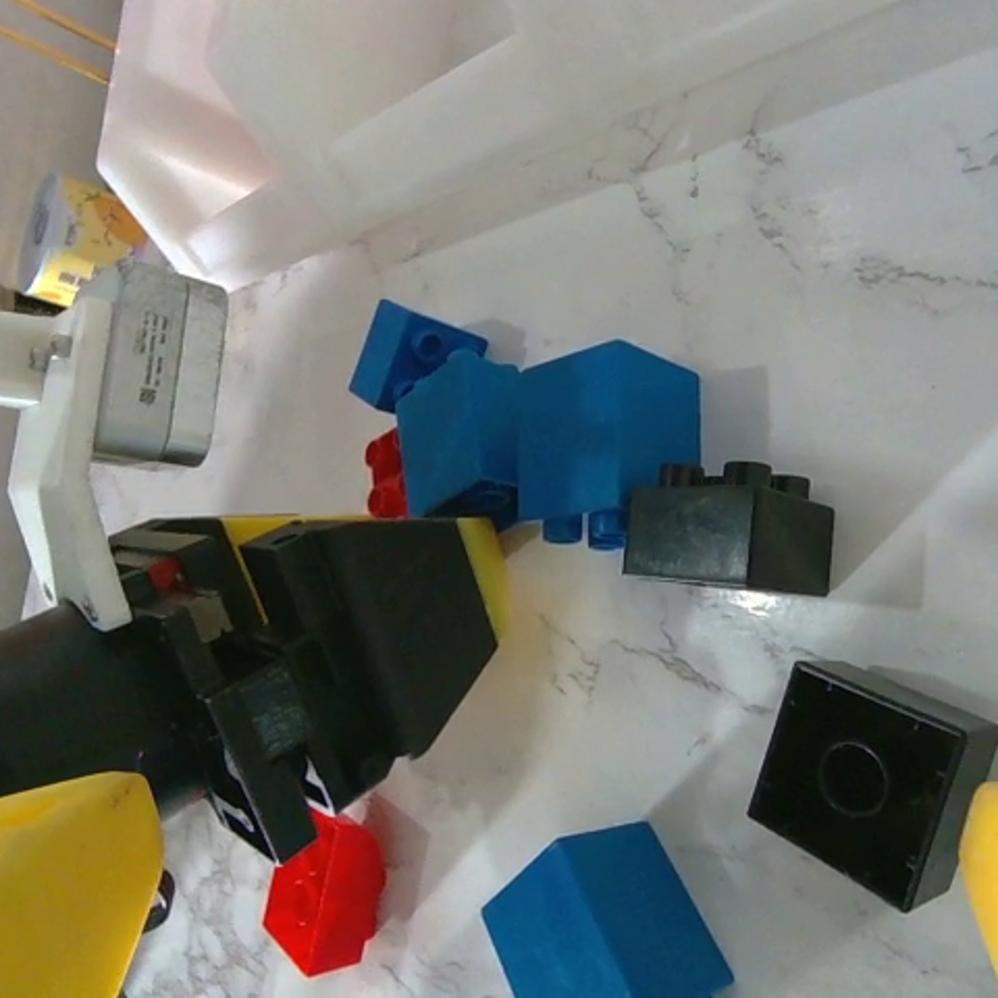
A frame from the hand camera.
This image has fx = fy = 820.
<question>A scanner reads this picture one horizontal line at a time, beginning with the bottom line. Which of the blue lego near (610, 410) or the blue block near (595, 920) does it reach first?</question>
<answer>the blue block</answer>
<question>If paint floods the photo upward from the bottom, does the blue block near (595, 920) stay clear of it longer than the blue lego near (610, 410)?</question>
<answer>no</answer>
